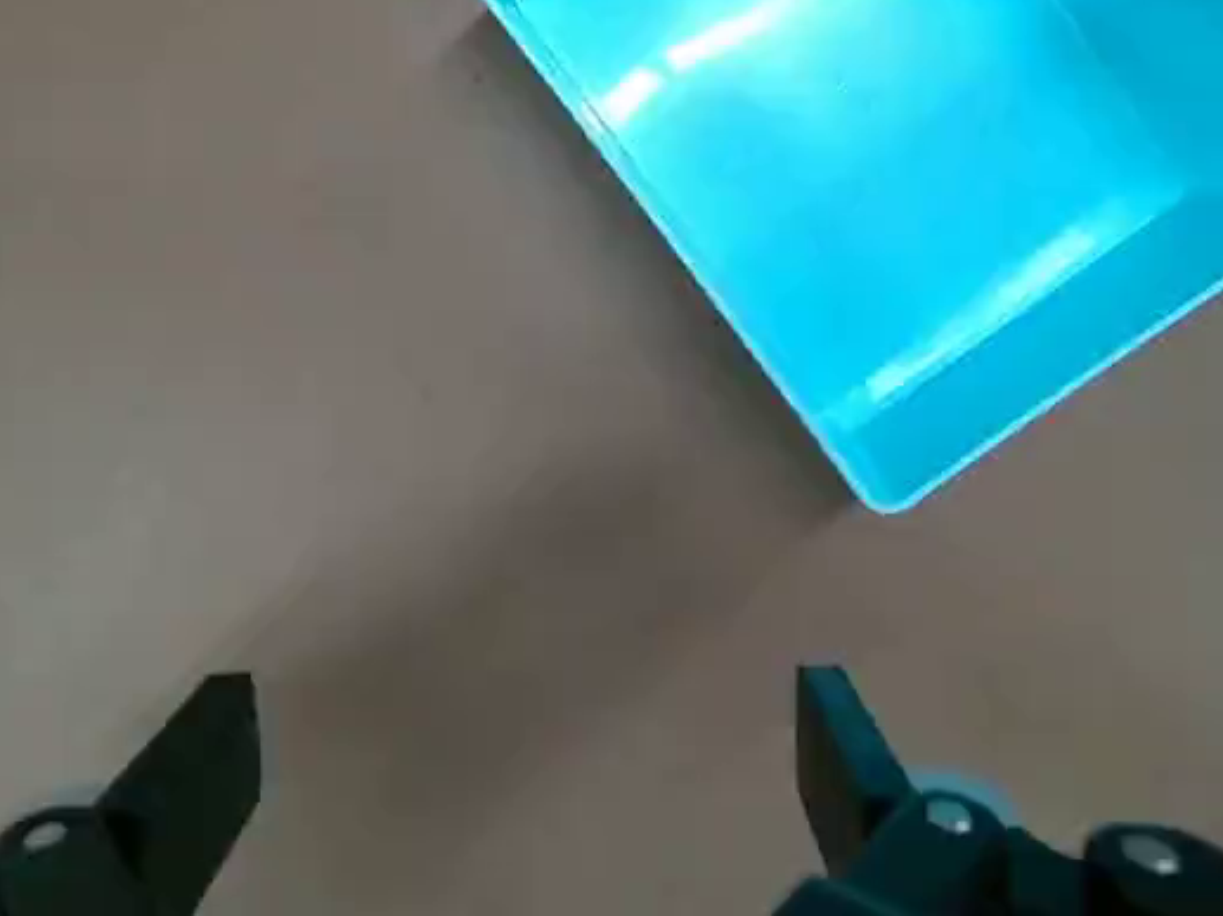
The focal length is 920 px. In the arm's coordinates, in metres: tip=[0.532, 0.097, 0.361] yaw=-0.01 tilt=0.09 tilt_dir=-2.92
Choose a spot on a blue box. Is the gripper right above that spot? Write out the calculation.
Blue box: at (890, 114)
Going straight down, the gripper lands at: (629, 362)
Error right in the image ≈ 0.138 m
Error up in the image ≈ 0.132 m
Image right, in the arm's axes = (cos(yaw), sin(yaw)) = (cos(-0.01), sin(-0.01)) = (1.000, -0.010)
Image up, in the arm's axes = (-sin(yaw), cos(yaw)) = (0.010, 1.000)
Move = error right × image right + error up × image up = 0.138 × (1.000, -0.010) + 0.132 × (0.010, 1.000) = (0.139, 0.131) m
Goal = tip + move = (0.532, 0.097) + (0.139, 0.131) = (0.671, 0.228) m
Distance to move = √(0.139² + 0.131²) = 0.191 m
Lined up (within 0.02 m)? 0.191 ≥ 0.02, so no
